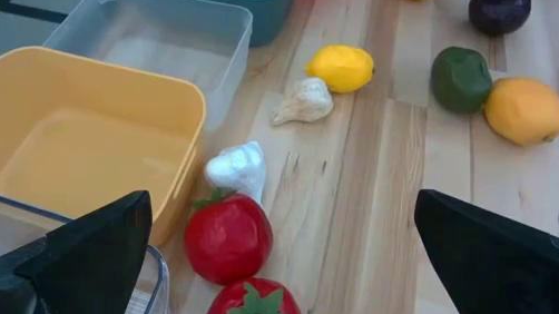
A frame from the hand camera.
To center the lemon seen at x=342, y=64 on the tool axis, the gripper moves 8 cm right and 1 cm up.
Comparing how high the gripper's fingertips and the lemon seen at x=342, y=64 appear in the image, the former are lower.
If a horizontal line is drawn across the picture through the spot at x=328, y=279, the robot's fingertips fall above it.
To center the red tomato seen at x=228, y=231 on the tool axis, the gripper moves 3 cm left and 9 cm down.
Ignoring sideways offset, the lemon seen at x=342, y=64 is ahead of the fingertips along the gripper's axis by 28 cm.
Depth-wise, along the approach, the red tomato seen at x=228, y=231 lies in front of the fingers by 12 cm.
